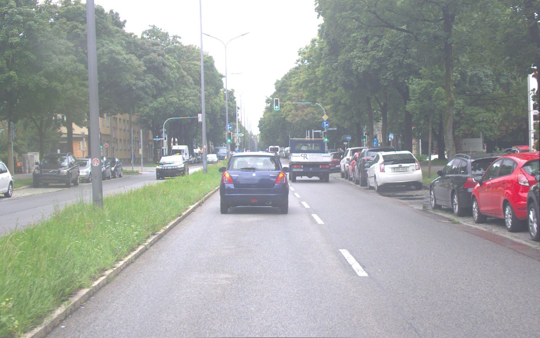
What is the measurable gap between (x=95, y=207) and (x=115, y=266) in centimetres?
444

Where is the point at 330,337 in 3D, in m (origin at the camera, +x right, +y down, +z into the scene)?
(0.51, 1.40, 7.94)

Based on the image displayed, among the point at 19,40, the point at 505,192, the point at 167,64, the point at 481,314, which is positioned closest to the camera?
the point at 481,314

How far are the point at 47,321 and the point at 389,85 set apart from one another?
41802 mm

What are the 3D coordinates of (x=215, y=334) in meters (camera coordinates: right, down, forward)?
(-0.44, 1.39, 8.02)

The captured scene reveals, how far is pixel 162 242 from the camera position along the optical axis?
15.5 metres

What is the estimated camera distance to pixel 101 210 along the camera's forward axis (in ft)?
51.8

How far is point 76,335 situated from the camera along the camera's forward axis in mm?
8022

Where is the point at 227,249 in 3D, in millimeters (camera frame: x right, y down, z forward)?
(-627, 1295, 15052)

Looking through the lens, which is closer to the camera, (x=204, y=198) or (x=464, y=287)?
(x=464, y=287)

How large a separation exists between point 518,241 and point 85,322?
9827 mm

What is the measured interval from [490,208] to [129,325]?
42.2ft

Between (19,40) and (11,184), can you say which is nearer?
(11,184)

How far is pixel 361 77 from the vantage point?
150 feet

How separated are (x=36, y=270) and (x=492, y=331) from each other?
398cm

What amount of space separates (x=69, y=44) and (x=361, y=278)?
137 feet

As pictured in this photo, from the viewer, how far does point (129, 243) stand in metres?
13.2

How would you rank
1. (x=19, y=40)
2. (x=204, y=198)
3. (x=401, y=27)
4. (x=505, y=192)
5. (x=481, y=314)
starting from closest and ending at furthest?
(x=481, y=314) < (x=505, y=192) < (x=204, y=198) < (x=401, y=27) < (x=19, y=40)

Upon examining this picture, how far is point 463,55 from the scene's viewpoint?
3849cm

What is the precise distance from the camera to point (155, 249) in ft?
47.8

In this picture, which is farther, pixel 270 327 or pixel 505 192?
pixel 505 192

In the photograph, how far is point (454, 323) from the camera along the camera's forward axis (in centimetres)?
867

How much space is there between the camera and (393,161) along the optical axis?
35.9 metres
